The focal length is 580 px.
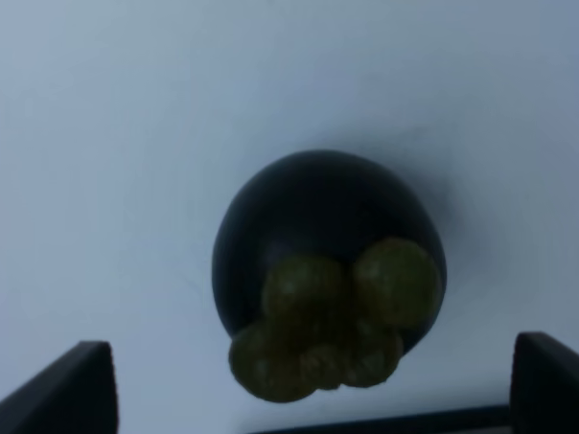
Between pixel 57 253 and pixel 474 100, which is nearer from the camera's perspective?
pixel 474 100

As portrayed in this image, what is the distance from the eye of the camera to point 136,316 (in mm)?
201

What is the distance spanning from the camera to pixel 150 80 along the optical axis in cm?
18.5

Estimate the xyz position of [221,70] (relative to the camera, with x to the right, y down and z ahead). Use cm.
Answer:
(-2.1, -4.6, 18.1)

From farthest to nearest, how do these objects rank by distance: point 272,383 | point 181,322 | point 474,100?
point 181,322 → point 474,100 → point 272,383

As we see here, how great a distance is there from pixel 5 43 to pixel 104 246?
0.238 ft

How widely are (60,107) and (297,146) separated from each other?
7.9 cm

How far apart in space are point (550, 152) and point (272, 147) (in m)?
0.08

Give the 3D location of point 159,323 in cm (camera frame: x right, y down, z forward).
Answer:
(-4.5, 3.7, 20.0)

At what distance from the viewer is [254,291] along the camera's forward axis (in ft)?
0.46

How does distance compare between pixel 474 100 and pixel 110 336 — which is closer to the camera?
pixel 474 100

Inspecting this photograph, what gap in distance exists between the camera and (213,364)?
0.20m

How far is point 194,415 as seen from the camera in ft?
0.67

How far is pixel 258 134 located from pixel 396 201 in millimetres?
59

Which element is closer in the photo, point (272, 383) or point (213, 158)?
point (272, 383)

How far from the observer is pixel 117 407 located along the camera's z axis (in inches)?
3.99

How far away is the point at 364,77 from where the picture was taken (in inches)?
6.86

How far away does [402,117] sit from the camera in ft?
0.57

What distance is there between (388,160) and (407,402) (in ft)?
0.26

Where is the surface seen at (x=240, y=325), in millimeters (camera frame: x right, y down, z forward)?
(-12, 27, 145)

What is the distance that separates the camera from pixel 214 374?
0.20m

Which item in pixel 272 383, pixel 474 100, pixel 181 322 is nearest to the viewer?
pixel 272 383
